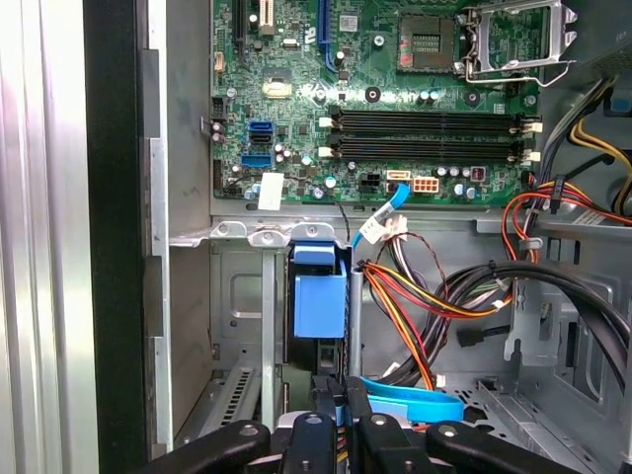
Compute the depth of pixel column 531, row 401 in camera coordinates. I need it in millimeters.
Maybe 298 millimeters.
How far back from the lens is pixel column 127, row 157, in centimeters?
Around 14.1 centimeters.
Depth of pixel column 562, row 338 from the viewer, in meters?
Pixel column 562, row 338 sits about 0.315 meters away.
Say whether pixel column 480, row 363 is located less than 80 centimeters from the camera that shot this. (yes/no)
yes
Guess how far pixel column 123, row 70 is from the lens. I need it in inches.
Pixel column 123, row 70 sits about 5.4 inches away.
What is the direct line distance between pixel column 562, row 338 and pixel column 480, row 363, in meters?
They're about 0.068 meters apart.
